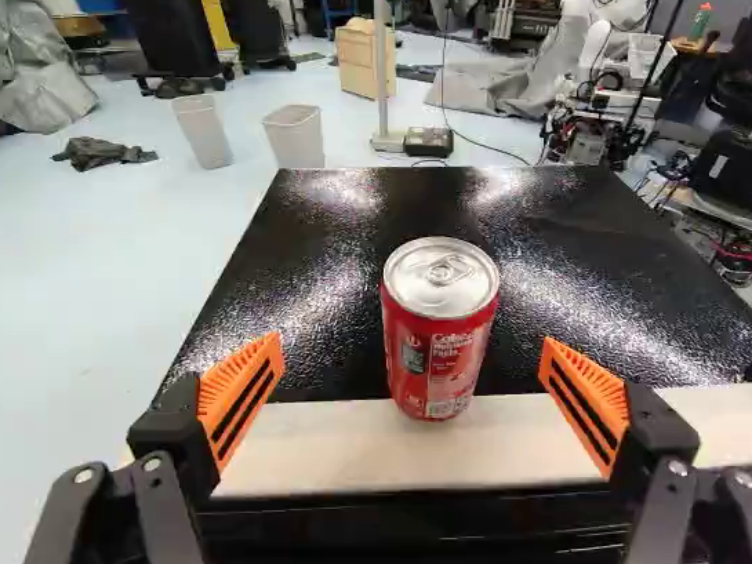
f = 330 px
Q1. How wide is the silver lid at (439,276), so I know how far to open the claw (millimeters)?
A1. about 55 mm

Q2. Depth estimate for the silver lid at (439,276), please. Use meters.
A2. about 0.16 m

